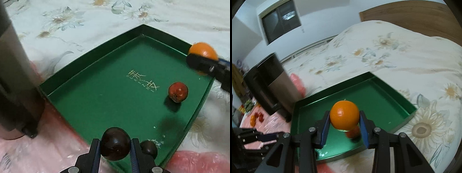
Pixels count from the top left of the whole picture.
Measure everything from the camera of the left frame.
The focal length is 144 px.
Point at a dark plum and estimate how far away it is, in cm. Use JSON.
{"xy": [115, 143], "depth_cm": 11.0}
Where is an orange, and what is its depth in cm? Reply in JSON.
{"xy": [203, 51], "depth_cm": 13.5}
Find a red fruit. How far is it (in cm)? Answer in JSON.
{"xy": [177, 92], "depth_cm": 20.4}
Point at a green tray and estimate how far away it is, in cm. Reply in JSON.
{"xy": [90, 65], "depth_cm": 27.8}
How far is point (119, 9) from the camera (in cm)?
43.5
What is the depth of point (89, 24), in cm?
37.6
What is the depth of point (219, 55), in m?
0.290
